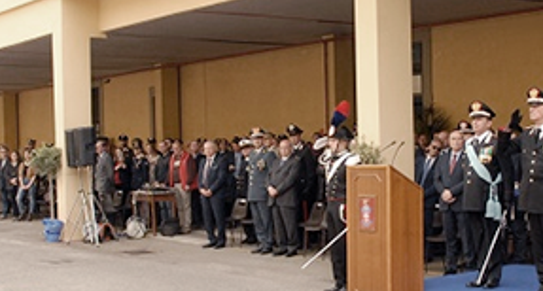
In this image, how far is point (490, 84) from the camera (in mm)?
17979

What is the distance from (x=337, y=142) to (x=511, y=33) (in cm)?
711

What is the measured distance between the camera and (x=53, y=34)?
761 inches

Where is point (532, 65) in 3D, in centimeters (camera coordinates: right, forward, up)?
(443, 1719, 137)

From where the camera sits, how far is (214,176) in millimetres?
16481

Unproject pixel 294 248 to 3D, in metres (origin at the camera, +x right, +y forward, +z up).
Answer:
(0.34, 15.02, -1.52)

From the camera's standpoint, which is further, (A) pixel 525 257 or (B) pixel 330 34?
(B) pixel 330 34

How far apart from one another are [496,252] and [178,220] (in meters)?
10.6

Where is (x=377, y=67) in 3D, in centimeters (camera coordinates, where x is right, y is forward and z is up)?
(124, 1195, 91)

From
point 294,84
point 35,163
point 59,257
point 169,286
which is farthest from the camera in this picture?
point 294,84

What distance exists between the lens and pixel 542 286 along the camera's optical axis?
8978 millimetres

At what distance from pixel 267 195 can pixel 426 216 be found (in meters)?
2.97

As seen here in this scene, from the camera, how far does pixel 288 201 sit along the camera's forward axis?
14.9 meters

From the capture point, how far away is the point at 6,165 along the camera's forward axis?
82.8 feet

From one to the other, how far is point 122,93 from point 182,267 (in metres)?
16.5

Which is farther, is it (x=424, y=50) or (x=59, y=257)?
(x=424, y=50)

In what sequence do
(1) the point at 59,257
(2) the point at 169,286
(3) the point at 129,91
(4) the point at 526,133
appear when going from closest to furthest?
(4) the point at 526,133 < (2) the point at 169,286 < (1) the point at 59,257 < (3) the point at 129,91

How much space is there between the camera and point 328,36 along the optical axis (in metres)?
21.2

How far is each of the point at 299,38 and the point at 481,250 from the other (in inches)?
456

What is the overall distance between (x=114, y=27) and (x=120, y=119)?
11.6 m

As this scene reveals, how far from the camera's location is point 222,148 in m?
17.3

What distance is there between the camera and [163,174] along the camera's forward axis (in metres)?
20.1
